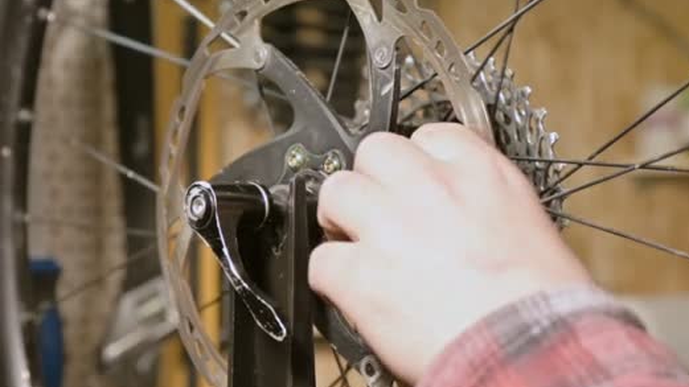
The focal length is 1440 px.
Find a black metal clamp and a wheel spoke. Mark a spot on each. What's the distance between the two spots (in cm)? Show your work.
Black metal clamp: pixel (224, 239), depth ≈ 55.8 cm
Wheel spoke: pixel (668, 169), depth ≈ 58.7 cm
Offset across the image ≈ 18.0 cm
Depth offset = 58.7 − 55.8 = 2.9 cm
Total distance = √(offset across the image² + depth offset²) = √(18.0² + 2.9²) = 18.2 cm
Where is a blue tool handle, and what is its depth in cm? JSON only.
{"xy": [49, 337], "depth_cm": 93.2}
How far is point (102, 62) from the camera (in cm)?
106.7
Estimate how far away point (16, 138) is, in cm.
80.4
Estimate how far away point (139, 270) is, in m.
1.041
